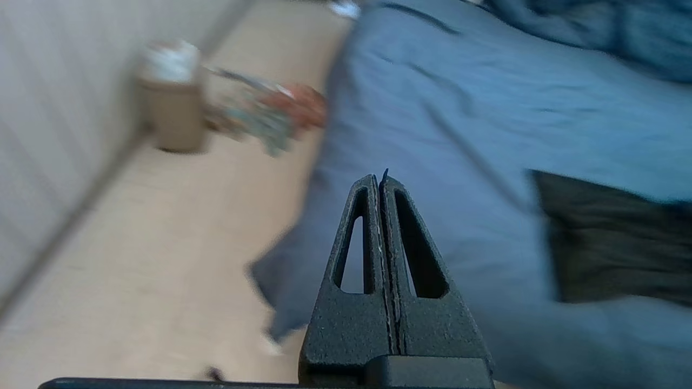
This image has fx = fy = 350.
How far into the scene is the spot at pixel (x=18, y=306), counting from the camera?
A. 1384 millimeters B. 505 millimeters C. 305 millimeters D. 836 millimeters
D
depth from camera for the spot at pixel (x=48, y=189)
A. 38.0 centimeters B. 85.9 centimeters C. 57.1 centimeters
B
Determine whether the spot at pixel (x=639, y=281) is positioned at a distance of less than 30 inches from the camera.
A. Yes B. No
A
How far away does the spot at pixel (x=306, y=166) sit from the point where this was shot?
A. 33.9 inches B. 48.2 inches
B
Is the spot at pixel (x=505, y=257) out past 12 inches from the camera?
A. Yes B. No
A
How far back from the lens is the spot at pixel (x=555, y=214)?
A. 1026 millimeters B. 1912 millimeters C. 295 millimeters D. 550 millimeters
D
